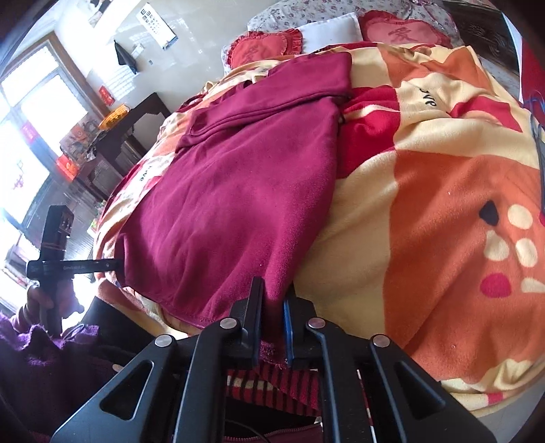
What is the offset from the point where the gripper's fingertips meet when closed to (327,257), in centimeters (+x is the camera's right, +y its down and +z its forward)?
(3.6, -1.7, 1.2)

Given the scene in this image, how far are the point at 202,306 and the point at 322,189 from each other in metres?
0.143

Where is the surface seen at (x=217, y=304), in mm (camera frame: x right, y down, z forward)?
(-45, 61, 157)

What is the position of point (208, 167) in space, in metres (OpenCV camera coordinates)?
(-0.095, -0.091, 0.289)

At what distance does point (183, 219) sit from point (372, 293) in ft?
0.756

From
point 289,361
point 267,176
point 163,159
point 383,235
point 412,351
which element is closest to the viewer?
point 289,361

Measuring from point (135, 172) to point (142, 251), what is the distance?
42.8cm

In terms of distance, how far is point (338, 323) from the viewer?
0.407ft

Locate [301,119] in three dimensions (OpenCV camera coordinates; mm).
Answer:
(39, -152, 260)

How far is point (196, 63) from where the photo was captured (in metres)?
1.188

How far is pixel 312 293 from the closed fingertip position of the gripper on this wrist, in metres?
0.027

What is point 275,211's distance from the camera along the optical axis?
0.595ft

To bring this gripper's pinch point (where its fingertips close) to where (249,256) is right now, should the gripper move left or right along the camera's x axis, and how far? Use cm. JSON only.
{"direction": "left", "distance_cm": 2.1}

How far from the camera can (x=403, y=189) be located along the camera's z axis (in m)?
0.147

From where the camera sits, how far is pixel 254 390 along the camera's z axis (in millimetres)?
148

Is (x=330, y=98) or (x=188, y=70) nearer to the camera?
(x=330, y=98)

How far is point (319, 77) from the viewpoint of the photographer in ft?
0.907

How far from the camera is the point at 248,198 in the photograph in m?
0.215

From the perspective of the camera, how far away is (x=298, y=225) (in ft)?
0.460

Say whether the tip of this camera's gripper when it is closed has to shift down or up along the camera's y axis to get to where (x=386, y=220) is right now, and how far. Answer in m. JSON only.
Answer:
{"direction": "up", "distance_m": 0.043}

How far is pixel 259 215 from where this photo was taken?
19.2cm

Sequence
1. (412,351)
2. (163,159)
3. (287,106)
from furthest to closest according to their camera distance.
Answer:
(163,159), (287,106), (412,351)

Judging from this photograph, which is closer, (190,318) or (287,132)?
(190,318)

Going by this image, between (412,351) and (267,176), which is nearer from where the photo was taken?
(412,351)

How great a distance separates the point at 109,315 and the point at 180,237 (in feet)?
0.774

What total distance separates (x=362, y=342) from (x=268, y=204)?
14.7 centimetres

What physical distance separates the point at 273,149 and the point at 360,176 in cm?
12.5
